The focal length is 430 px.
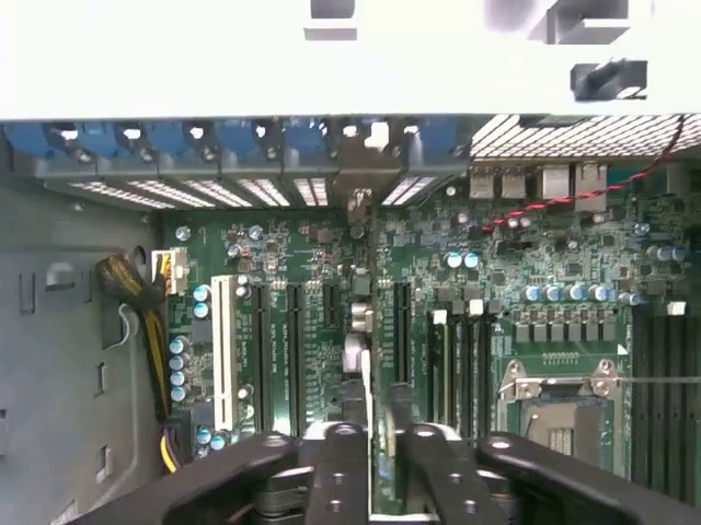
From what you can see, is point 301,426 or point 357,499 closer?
point 357,499

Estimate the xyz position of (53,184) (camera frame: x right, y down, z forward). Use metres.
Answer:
(-0.103, -0.029, 0.148)

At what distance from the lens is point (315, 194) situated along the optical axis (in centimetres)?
19.4

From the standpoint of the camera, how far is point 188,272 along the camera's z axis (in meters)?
0.247

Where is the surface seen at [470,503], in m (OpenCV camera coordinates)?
(0.022, 0.043, 0.077)

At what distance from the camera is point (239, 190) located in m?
0.182

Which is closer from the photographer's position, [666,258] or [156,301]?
[156,301]

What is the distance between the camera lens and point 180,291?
0.783 feet

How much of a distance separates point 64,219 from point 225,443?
0.150m

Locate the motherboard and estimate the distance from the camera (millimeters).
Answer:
[319,317], 251 millimeters

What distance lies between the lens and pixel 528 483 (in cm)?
9.4

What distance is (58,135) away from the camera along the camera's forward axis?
0.133 meters

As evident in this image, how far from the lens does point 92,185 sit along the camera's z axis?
157mm

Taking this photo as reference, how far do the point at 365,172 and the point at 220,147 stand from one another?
47mm

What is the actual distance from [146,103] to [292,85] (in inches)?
1.35

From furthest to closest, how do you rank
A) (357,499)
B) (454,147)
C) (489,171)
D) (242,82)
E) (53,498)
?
(489,171)
(53,498)
(454,147)
(242,82)
(357,499)

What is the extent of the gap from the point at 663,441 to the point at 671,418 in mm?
15

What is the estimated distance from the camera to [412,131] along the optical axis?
5.59 inches
